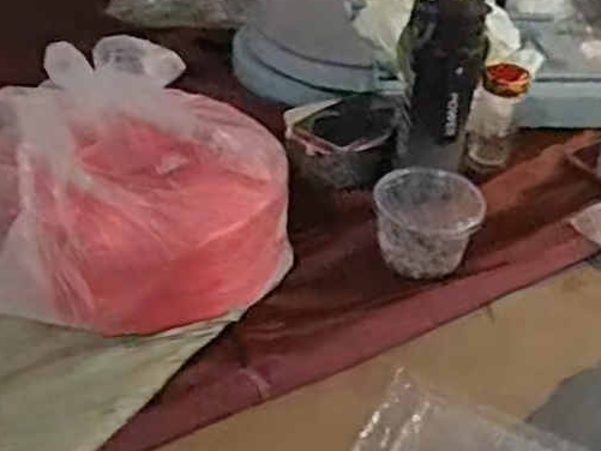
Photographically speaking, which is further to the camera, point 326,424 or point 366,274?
point 366,274

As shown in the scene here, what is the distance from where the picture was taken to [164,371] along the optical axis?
669mm

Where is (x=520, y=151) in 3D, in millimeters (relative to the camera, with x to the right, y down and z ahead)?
(273, -92, 990)

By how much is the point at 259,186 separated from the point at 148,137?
11.3cm

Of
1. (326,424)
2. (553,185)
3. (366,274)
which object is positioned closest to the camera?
(326,424)

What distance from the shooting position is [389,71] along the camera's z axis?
100.6cm

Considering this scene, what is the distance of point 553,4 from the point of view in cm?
259.6

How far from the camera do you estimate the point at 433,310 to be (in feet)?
2.54

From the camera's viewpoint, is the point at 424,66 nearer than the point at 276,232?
No

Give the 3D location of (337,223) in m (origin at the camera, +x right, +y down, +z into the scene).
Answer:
(0.041, -0.002, 0.877)

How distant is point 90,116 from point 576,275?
1.707 ft

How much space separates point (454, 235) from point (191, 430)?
31.7 cm

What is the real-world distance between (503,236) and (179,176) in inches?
16.19

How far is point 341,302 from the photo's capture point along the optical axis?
0.79 meters

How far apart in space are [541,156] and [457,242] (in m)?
0.26

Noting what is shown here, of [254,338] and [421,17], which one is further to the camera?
[421,17]

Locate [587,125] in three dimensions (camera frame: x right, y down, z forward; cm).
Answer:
(38.4, -13.4, 106.7)

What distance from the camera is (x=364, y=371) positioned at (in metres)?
0.71

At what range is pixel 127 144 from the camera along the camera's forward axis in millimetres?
731

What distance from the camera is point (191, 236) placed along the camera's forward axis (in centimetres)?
69.4

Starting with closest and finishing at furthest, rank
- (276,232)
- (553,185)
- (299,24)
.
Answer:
(276,232), (553,185), (299,24)

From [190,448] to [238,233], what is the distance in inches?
7.37

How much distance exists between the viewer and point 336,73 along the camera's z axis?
3.303 feet
